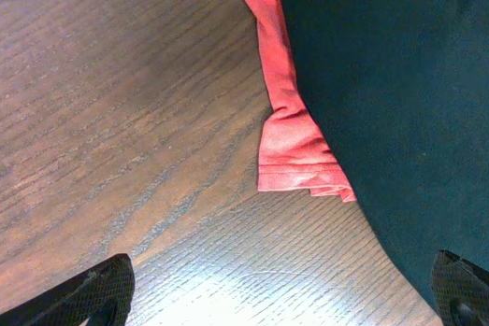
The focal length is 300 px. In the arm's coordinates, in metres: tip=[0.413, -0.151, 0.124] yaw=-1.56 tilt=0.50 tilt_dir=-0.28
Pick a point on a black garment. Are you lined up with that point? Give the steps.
Black garment: at (438, 78)
Going straight down, the gripper lands at: (253, 222)
Offset right in the image ≈ 0.144 m
Offset up in the image ≈ 0.112 m
Image right, in the arm's axes = (cos(yaw), sin(yaw)) = (cos(-1.56), sin(-1.56)) = (0.011, -1.000)
Image up, in the arm's axes = (-sin(yaw), cos(yaw)) = (1.000, 0.011)
Move = offset right × image right + offset up × image up = 0.144 × (0.011, -1.000) + 0.112 × (1.000, 0.011) = (0.114, -0.143) m
Target = tip + move = (0.413, -0.151) + (0.114, -0.143) = (0.527, -0.294) m
Length of the move = √(0.114² + (-0.143)²) = 0.183 m
Lined up (within 0.02 m)? 0.183 ≥ 0.02, so no
